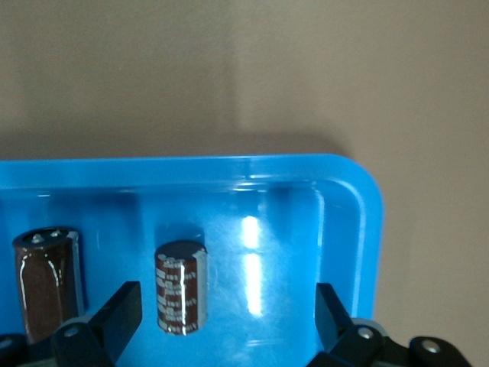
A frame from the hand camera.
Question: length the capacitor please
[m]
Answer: 0.054

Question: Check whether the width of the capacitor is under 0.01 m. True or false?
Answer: false

